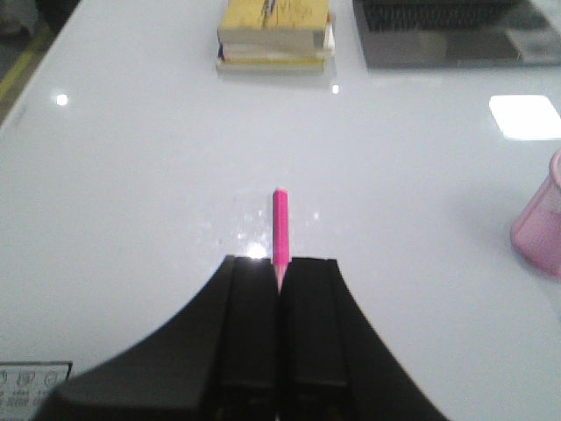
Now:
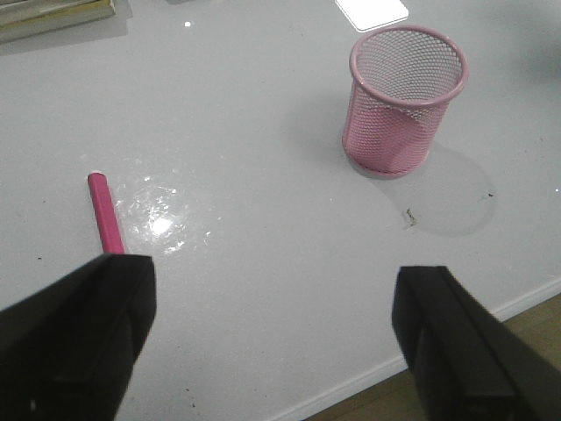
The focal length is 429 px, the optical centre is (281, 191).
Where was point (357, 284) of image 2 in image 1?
[499, 369]
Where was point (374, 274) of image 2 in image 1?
[519, 366]
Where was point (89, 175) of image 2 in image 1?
[275, 189]
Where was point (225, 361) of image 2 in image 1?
hidden
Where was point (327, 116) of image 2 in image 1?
[497, 205]
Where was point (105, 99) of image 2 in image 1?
[300, 136]
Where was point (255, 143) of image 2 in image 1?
[421, 208]
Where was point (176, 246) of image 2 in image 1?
hidden
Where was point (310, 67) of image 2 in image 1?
[488, 158]
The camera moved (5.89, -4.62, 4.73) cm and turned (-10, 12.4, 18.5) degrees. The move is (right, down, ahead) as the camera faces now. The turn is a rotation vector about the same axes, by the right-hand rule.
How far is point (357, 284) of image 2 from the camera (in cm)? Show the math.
Match in image 1: (499, 369)
Lens distortion: small
With the camera's turn undone = (499, 369) rotated by (10, -12.4, -18.5) degrees = (415, 223)
Disparity in y = 223 - 284 = -61 px
Pixels from centre = 223 - 191 = 32 px
Depth = (focal length · move down - pixels from centre · move ahead) / disparity = (429 · (-4.62) - 32 · 4.73) / (-61) = (-1981.98 - 151.36) / (-61) = -2133.34 / (-61) = 35.0 cm
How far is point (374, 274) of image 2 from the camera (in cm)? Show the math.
Match in image 1: (519, 366)
Lens distortion: small
With the camera's turn undone = (519, 366) rotated by (10, -12.4, -18.5) degrees = (429, 214)
Disparity in y = 214 - 274 = -60 px
Pixels from centre = 214 - 191 = 23 px
Depth = (focal length · move down - pixels from centre · move ahead) / disparity = (429 · (-4.62) - 23 · 4.73) / (-60) = (-1981.98 - 108.79) / (-60) = -2090.77 / (-60) = 34.8 cm
